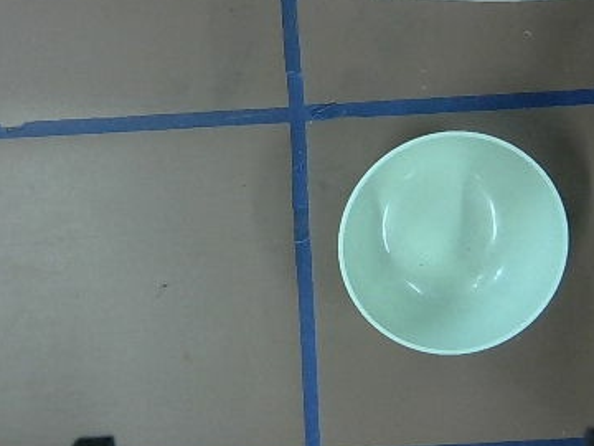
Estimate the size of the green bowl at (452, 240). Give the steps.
Actual span ~ 13.5 cm
Opposite edges: (339, 243), (568, 243)
Span in pixels = 568 - 339 = 229 px
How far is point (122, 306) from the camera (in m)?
0.515
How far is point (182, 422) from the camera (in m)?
0.529
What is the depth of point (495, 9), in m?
0.483
